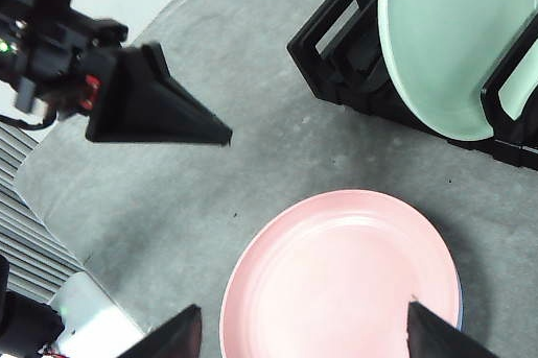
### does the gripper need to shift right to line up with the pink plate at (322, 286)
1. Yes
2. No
1. Yes

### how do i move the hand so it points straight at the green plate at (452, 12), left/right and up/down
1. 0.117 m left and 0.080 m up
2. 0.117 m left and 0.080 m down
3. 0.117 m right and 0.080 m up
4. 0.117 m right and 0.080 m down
3. 0.117 m right and 0.080 m up

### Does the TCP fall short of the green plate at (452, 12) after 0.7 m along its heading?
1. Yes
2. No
2. No

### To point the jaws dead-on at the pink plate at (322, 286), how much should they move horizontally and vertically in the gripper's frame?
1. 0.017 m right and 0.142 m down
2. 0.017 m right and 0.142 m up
1. 0.017 m right and 0.142 m down

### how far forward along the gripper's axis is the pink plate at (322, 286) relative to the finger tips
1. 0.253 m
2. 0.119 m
1. 0.253 m

